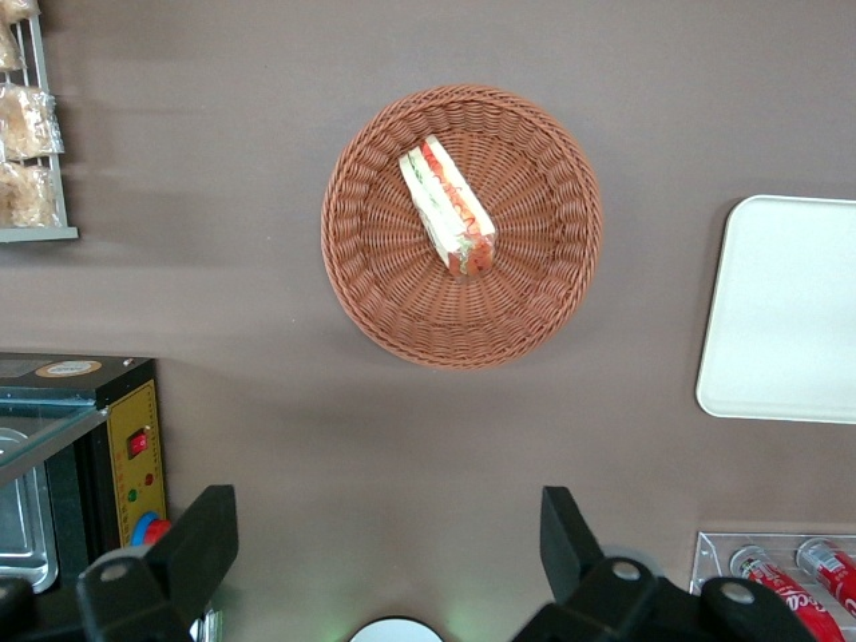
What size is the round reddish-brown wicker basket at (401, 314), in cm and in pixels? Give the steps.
Real size ≈ 29.0 cm
Edge pixels: (462, 86), (462, 368)
Apparent size = 368 - 86 = 282 px
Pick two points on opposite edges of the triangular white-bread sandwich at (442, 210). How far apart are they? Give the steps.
Real size ≈ 5.6 cm
Edge pixels: (423, 222), (474, 193)
Apparent size = sqrt((474 - 423)^2 + (222 - 193)^2) = 59 px
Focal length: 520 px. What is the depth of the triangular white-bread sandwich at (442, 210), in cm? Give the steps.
Depth = focal length * real size / apparent size = 520 * 5.6 / 59 = 49.4 cm
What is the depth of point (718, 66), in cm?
55.3
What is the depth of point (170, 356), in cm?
62.7
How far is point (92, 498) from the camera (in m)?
0.522
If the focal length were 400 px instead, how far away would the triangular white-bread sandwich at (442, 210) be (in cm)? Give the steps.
Depth = focal length * real size / apparent size = 400 * 5.6 / 59 = 38.0 cm
